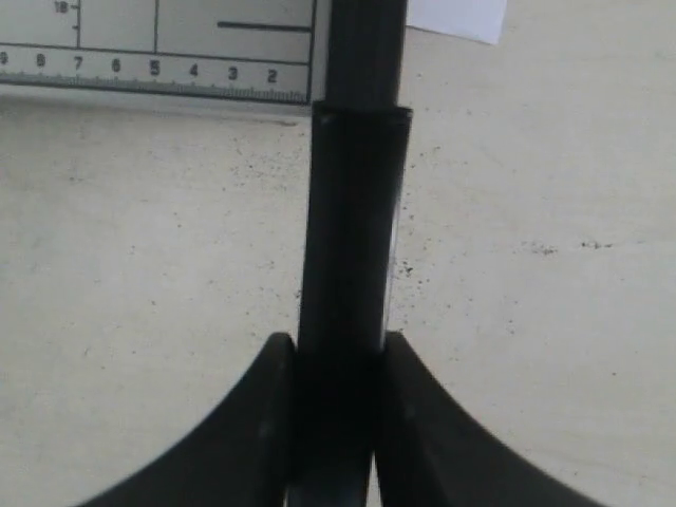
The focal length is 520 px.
- the point at [359, 372] distance from lens: 9.5 cm.
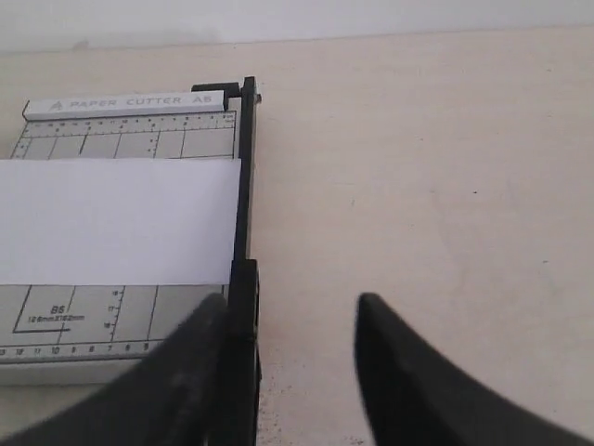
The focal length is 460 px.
- the point at [248, 171] distance from lens: 32.5 cm.
